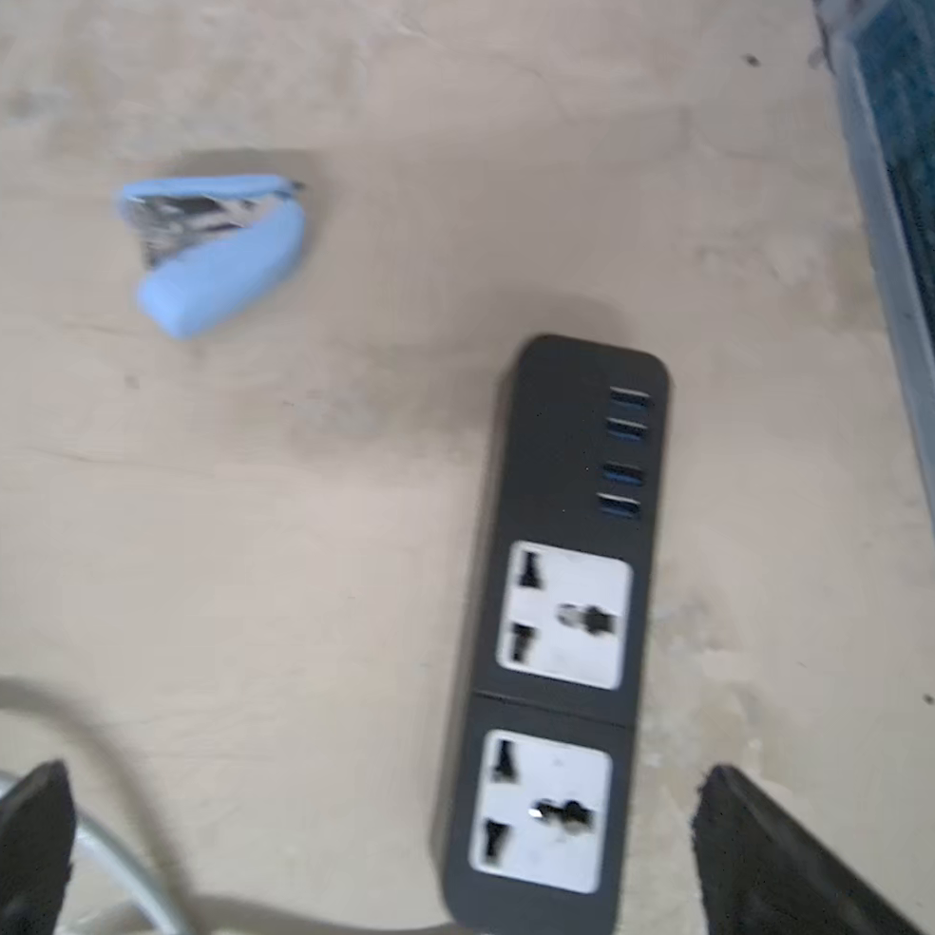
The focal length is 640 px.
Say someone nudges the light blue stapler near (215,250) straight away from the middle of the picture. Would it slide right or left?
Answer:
Left
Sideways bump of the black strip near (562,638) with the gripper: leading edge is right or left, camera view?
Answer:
Right
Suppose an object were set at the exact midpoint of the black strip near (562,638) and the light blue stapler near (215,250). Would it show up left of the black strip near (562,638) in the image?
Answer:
Yes
